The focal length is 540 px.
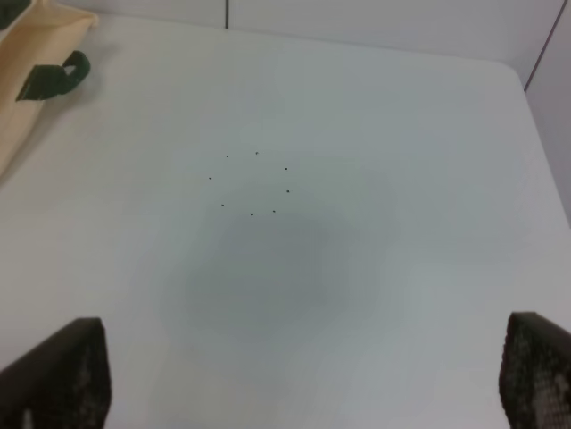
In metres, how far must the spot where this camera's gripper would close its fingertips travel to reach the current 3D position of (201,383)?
0.289

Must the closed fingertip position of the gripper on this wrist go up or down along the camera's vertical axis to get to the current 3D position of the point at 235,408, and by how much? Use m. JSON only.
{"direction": "down", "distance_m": 0.104}

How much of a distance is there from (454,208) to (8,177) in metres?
0.415

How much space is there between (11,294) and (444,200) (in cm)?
38.7

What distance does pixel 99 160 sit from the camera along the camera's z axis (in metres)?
0.524

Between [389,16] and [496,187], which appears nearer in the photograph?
[496,187]

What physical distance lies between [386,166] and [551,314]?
0.662 ft

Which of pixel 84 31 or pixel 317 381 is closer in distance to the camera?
pixel 317 381

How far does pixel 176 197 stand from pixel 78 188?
0.290 ft

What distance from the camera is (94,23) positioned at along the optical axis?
591 mm

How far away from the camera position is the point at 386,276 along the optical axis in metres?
0.462

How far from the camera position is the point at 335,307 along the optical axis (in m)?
0.438

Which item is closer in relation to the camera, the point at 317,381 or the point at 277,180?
the point at 317,381

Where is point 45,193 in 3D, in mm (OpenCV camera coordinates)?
(-217, -20, 492)

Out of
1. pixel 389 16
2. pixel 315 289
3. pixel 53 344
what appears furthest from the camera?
pixel 389 16

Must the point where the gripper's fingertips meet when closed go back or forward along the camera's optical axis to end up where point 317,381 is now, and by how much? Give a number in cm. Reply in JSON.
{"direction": "forward", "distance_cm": 27.6}

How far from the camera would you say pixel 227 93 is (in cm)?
61.0

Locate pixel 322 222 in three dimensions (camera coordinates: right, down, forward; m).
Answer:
(0.032, 0.007, 0.496)

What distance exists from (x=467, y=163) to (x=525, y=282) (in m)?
0.148

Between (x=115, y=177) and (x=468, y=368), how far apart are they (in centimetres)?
34.8

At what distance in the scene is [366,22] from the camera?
2.220ft

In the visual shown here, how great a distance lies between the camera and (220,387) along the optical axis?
38.7 centimetres

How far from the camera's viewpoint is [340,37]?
695 mm

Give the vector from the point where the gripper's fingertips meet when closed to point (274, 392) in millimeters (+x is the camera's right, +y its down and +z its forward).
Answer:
(-12, 96, 268)

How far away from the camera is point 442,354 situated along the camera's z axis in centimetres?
41.9

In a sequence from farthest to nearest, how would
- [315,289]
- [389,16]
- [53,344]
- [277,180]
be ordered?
[389,16]
[277,180]
[315,289]
[53,344]

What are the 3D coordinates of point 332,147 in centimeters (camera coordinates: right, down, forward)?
(4.7, -7.0, 56.5)
